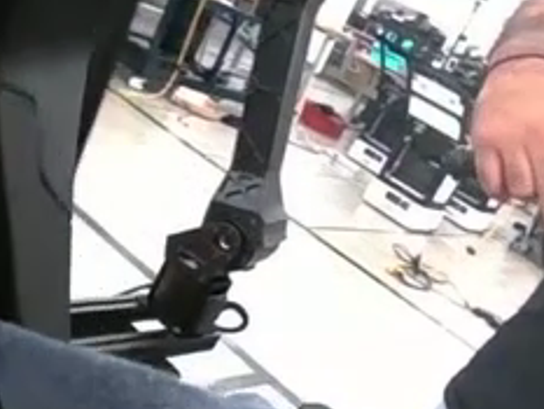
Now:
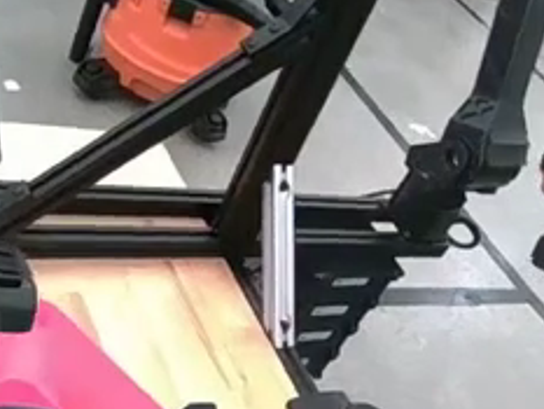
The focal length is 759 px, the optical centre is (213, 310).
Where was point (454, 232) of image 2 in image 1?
[222, 320]
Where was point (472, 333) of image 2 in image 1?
out of view
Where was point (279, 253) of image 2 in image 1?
hidden
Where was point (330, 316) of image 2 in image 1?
out of view
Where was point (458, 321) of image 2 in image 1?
out of view
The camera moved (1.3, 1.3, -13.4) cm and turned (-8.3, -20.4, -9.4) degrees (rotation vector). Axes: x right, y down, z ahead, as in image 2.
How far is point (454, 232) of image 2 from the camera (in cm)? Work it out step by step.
Match in image 1: (222, 320)
Lens distortion: small
With the camera's turn undone = (222, 320) rotated by (8.3, 20.4, 9.4) degrees = (514, 231)
Shift in x = 514 - 454 = 60 px
Pixels from centre = 514 - 213 = 301 px
Depth = (focal length * move right - pixels from centre * move ahead) / shift = (759 * 1.3 - 301 * (-13.4)) / 60 = (986.7 - (-4033.4)) / 60 = 5020.1 / 60 = 83.7 cm
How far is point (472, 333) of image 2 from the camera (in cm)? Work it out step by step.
Match in image 1: out of view, so can't triangulate
Estimated depth ~ 231.0 cm
